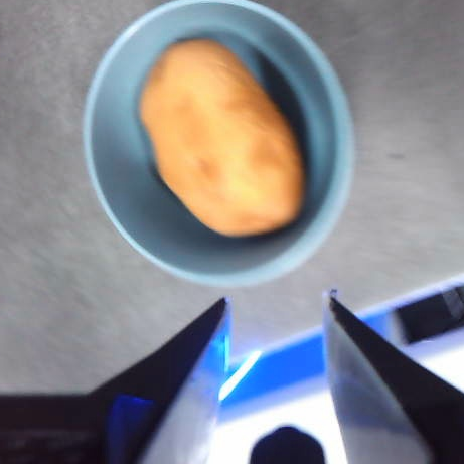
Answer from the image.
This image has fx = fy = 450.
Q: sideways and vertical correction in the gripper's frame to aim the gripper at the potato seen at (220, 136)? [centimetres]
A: Go 2.7 centimetres left and 3.4 centimetres up.
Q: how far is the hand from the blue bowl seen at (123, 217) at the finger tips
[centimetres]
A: 12.7 centimetres, roughly.
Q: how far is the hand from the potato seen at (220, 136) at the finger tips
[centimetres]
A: 9.8 centimetres, roughly.
